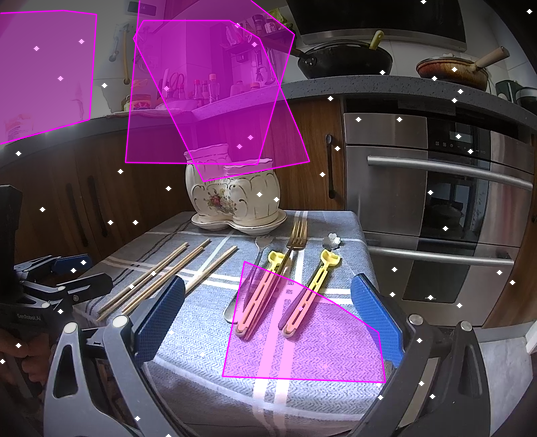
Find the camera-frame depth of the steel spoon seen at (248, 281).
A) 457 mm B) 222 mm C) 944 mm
B
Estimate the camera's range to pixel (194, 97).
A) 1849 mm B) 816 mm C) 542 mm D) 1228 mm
B
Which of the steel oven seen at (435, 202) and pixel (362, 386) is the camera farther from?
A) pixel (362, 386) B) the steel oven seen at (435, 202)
B
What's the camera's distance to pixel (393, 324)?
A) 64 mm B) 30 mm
A
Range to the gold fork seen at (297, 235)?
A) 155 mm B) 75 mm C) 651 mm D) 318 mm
D
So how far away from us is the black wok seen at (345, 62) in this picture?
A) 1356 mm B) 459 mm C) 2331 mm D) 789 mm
B
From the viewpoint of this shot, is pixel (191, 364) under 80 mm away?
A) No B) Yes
A
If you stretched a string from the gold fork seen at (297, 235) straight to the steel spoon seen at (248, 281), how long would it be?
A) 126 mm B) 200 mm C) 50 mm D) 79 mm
A
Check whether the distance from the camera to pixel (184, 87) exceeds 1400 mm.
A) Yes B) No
B
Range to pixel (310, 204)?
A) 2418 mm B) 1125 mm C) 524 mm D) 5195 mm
C
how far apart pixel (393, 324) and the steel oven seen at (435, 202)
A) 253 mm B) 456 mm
B
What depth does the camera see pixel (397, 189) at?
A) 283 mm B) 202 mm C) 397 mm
C
